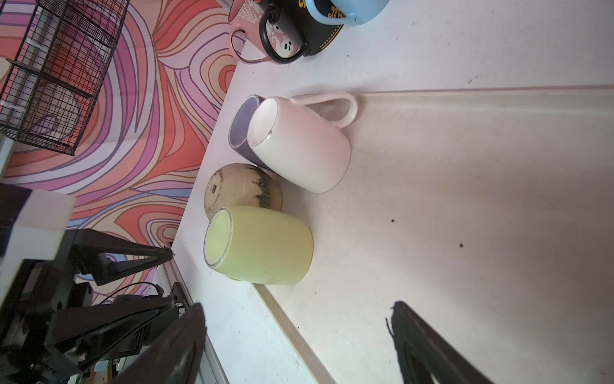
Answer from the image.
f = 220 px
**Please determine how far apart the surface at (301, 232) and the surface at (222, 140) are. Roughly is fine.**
roughly 0.41 m

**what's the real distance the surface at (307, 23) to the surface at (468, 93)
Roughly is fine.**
Close to 0.25 m.

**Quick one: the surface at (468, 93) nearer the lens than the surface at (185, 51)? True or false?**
True

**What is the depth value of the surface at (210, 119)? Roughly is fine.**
Estimated at 0.70 m.

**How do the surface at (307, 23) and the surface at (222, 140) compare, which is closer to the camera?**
The nearer one is the surface at (307, 23).

